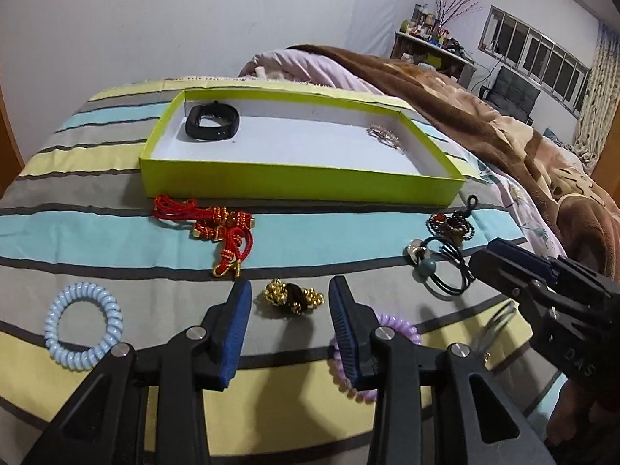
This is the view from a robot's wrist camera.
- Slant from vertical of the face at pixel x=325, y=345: 90°
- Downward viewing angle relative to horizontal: 48°
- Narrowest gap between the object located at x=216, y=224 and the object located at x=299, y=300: 0.02 m
